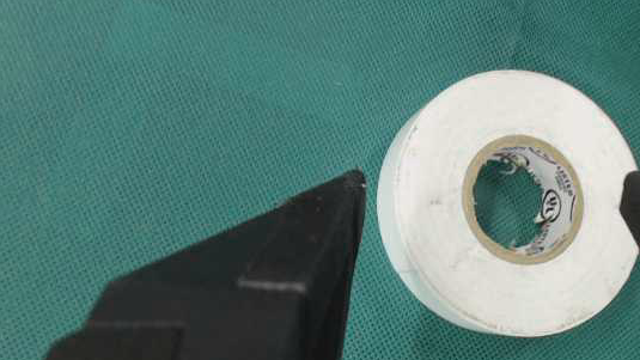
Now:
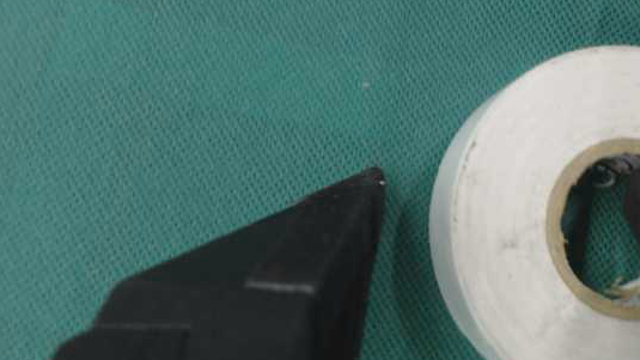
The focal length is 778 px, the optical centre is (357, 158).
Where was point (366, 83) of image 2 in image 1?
[339, 82]
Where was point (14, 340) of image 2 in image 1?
[59, 245]
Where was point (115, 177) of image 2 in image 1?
[146, 132]
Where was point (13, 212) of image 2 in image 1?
[67, 150]
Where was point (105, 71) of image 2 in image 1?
[146, 53]
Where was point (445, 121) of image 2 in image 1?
[395, 116]
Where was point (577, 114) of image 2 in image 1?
[490, 113]
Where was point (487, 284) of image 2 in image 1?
[417, 227]
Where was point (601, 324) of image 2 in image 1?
[496, 264]
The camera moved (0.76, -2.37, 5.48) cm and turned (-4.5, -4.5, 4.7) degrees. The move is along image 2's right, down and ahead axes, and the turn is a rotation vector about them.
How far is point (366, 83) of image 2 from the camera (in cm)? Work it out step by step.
In image 1: (339, 82)
Lens distortion: small
Without the rotation = (339, 82) rotated by (4.5, 4.5, -4.7) degrees = (391, 19)
Parallax in y = 19 - 83 = -64 px
Pixels from centre = 19 - 158 = -139 px
Depth = (focal length * move down - pixels from centre * move ahead) / parallax = (778 * (-2.37) - (-139) * 5.48) / (-64) = (-1843.86 - (-761.72)) / (-64) = -1082.14 / (-64) = 16.9 cm
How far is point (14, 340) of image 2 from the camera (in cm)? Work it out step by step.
In image 1: (59, 245)
Lens distortion: small
Without the rotation = (59, 245) rotated by (4.5, 4.5, -4.7) degrees = (134, 203)
Parallax in y = 203 - 340 = -137 px
Pixels from centre = 203 - 158 = 45 px
Depth = (focal length * move down - pixels from centre * move ahead) / parallax = (778 * (-2.37) - 45 * 5.48) / (-137) = (-1843.86 - 246.6) / (-137) = -2090.46 / (-137) = 15.3 cm
